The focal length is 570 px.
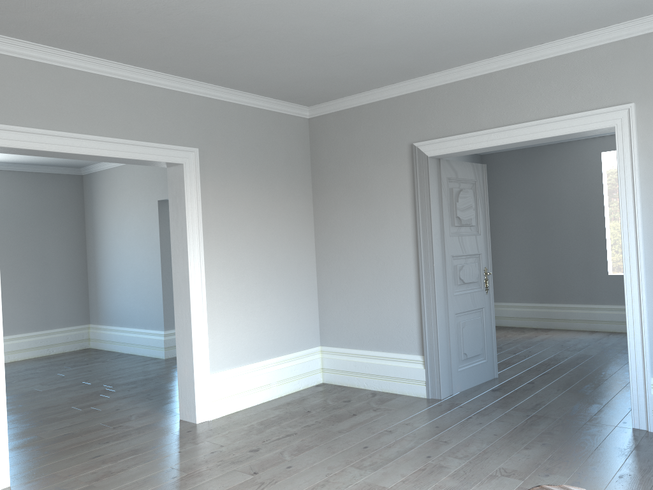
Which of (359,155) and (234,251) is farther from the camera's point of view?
(359,155)

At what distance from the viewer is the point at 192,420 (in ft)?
14.8

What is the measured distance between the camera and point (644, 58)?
378cm

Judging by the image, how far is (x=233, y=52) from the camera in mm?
3962

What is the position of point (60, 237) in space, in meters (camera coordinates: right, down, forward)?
(-3.95, -0.05, 8.41)

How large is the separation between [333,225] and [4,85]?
3.00m

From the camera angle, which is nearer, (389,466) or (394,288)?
(389,466)

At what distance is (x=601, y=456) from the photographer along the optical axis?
11.2ft

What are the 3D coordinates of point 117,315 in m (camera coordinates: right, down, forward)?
(-3.02, 1.07, 8.17)

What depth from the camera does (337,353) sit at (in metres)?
5.52

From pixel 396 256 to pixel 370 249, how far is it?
0.29 m

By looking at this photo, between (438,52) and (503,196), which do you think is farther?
(503,196)

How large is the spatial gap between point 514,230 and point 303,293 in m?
4.29

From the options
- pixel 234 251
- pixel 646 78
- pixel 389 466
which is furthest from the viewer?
pixel 234 251

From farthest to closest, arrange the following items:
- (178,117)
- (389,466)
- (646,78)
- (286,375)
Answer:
(286,375) → (178,117) → (646,78) → (389,466)

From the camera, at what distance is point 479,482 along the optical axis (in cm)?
313

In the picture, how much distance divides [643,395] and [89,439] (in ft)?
13.0

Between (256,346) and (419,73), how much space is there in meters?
2.73

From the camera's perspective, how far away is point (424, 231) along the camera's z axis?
486cm

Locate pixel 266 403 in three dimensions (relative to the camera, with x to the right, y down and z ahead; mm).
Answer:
(-524, 1424, 4968)

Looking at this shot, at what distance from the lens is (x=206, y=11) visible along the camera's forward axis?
3.27m

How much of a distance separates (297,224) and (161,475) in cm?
269

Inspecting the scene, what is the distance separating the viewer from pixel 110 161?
4226 millimetres
